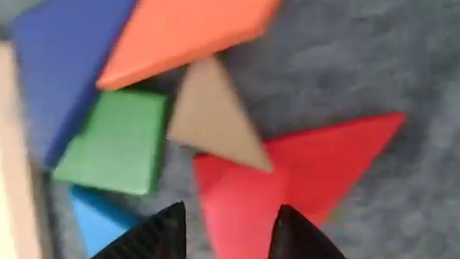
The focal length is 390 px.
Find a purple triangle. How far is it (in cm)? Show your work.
Pixel: (69, 60)
Endpoints: (13, 25), (101, 68)
Size in pixels = sqrt((101 - 13)**2 + (68 - 25)**2) = 98 px
True size ~ 3.1 cm
Distance = focal length * true size / size in pixels = 390 * 3.1 / 98 = 12.3 cm
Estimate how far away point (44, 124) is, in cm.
11.4
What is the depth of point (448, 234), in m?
0.137
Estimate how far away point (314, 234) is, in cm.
11.1
